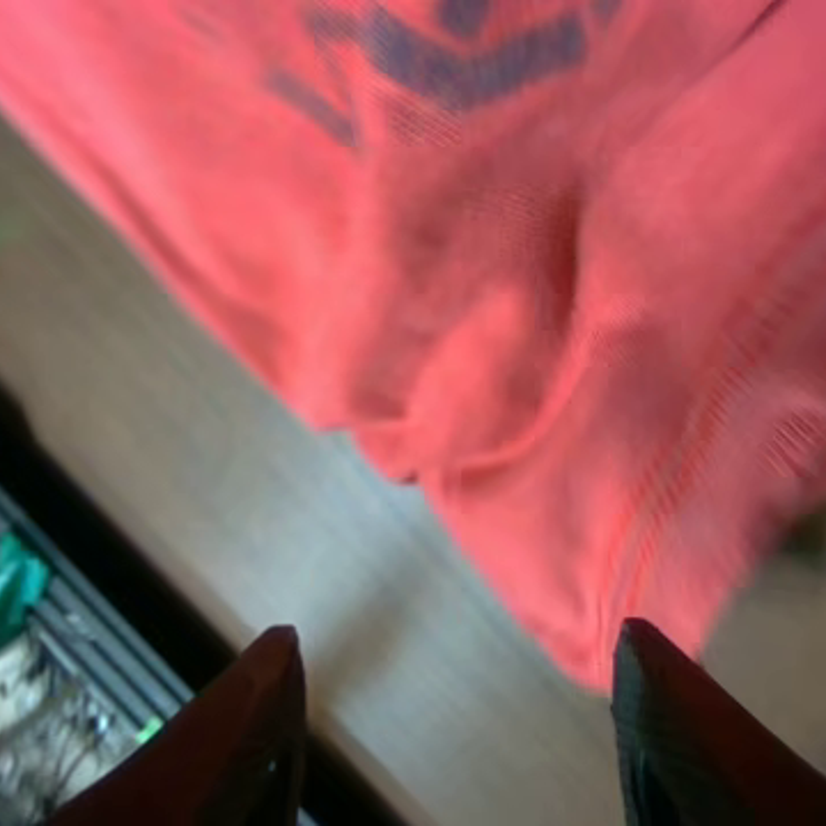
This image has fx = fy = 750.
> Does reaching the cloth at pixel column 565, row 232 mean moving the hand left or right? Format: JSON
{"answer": "right"}
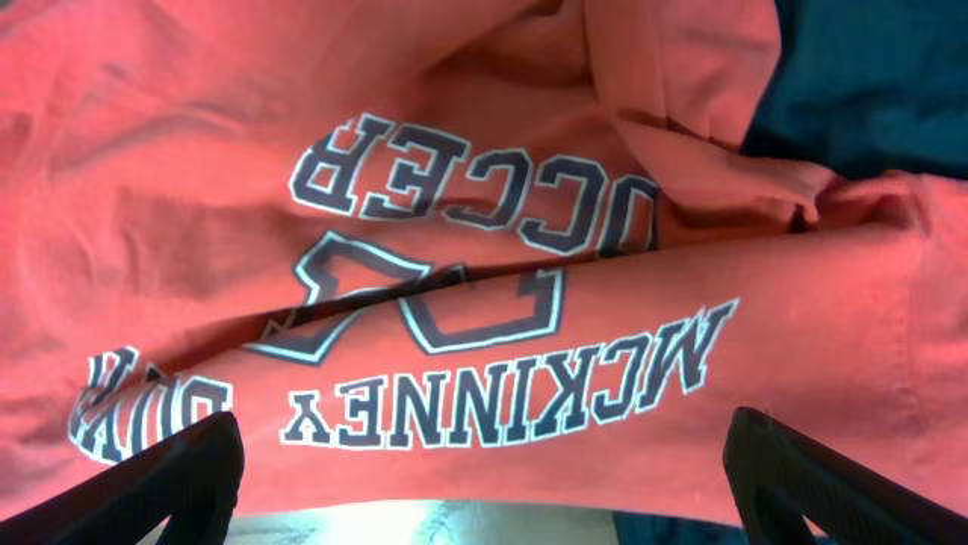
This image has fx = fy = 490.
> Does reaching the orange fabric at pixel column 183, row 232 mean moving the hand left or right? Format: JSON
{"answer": "left"}
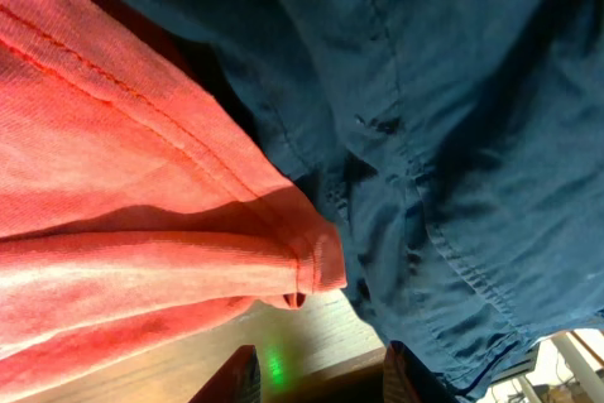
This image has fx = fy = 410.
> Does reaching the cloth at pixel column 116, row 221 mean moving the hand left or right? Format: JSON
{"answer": "left"}
